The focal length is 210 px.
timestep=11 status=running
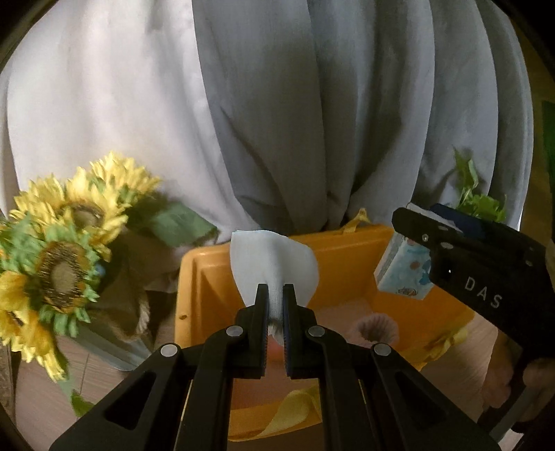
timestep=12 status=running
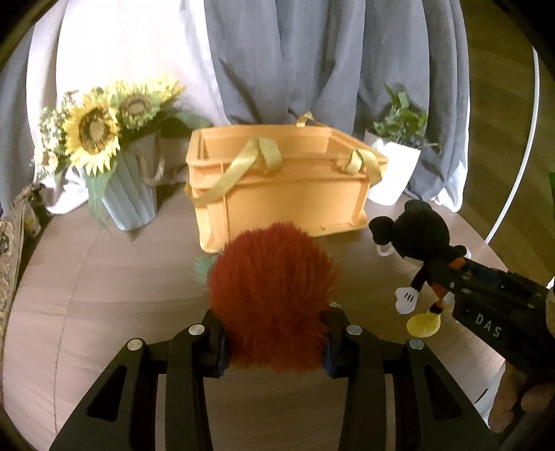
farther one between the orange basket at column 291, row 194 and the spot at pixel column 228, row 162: The orange basket at column 291, row 194.
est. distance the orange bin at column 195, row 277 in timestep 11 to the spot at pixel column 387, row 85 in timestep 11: 36 cm.
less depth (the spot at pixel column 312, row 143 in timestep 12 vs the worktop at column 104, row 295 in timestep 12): The worktop at column 104, row 295 in timestep 12.
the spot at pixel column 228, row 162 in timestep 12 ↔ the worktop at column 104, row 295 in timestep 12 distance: 25 cm.
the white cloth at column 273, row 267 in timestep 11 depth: 13 cm.
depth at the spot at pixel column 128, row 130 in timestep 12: 19 cm.
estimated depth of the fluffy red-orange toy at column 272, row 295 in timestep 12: 8 cm.
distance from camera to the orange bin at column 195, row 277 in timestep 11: 21 cm.
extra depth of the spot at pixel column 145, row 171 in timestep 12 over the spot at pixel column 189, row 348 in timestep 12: 22 cm.
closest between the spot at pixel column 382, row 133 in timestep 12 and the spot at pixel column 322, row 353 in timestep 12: The spot at pixel column 322, row 353 in timestep 12.
